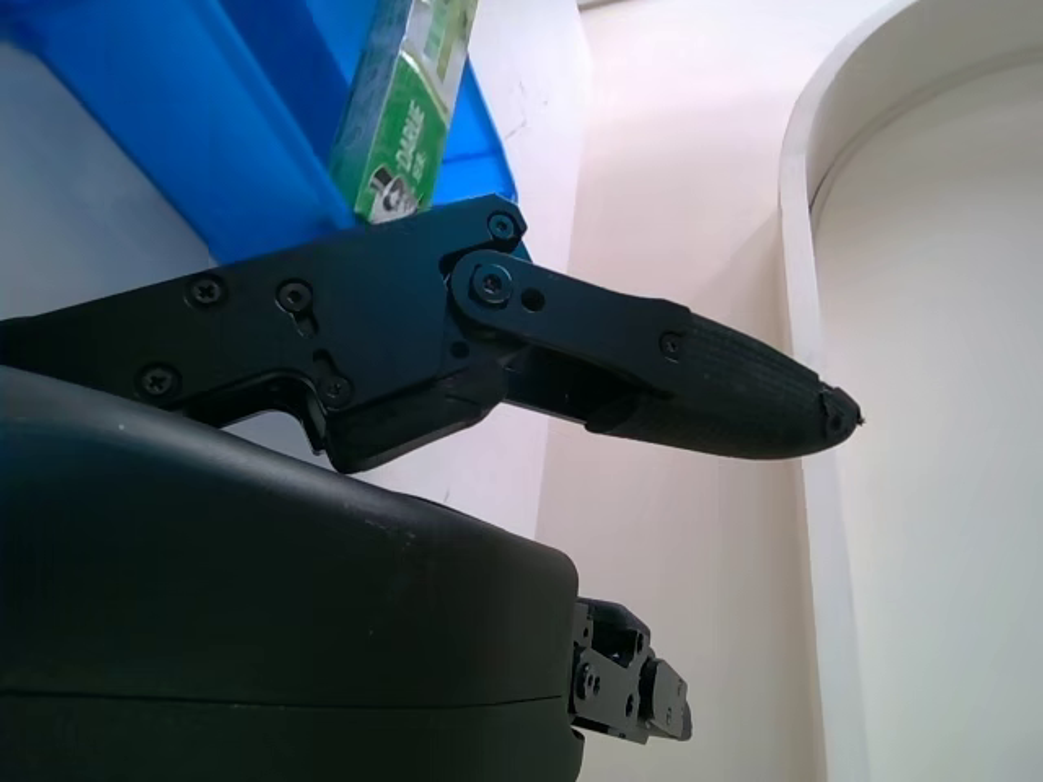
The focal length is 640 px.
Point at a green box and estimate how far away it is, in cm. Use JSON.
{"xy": [400, 114], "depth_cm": 24.3}
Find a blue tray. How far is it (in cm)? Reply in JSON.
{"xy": [198, 132], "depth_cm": 20.5}
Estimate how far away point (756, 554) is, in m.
0.744
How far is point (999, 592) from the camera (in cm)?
64.9
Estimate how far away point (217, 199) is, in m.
0.229
